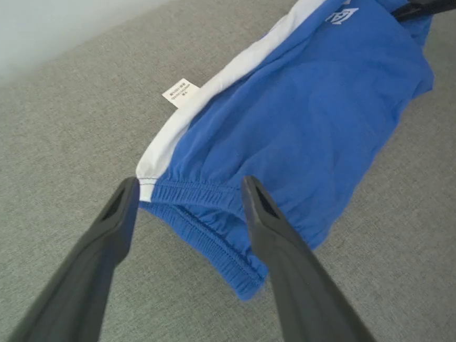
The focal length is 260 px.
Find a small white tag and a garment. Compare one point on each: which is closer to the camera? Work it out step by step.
Small white tag: at (182, 92), depth ≈ 25.1 cm
Garment: at (289, 120), depth ≈ 19.4 cm
Comparison: 19.4 < 25.1
Closer to the camera: garment
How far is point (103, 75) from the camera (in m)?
0.278
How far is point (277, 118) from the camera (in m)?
0.195
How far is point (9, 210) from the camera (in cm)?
21.0
